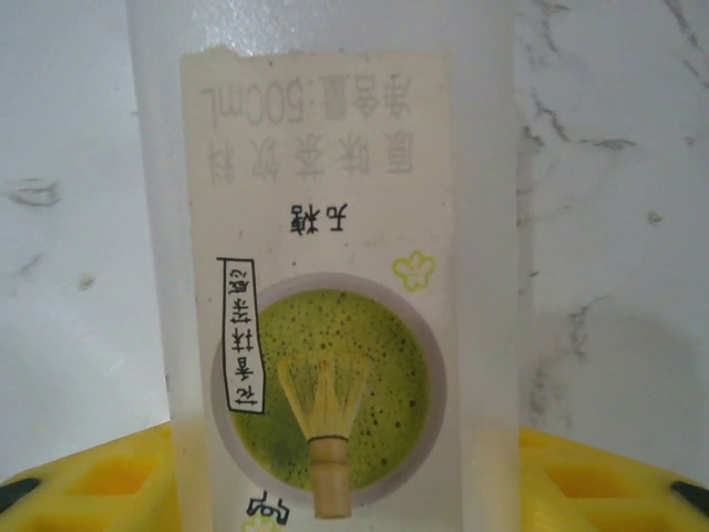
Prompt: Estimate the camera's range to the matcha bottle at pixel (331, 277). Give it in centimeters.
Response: The matcha bottle at pixel (331, 277) appears at a camera distance of 5.7 cm.

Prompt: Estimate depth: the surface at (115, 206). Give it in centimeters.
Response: Along the camera's viewing axis, the surface at (115, 206) is 11.6 cm out.

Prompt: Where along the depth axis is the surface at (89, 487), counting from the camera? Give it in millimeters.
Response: The surface at (89, 487) is at a depth of 63 mm.

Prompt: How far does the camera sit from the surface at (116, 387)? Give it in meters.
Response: Along the camera's viewing axis, the surface at (116, 387) is 0.119 m out.

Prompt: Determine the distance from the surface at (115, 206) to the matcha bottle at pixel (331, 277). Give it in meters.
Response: Going straight from the surface at (115, 206) to the matcha bottle at pixel (331, 277) covers 0.087 m.

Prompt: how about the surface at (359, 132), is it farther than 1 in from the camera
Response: yes

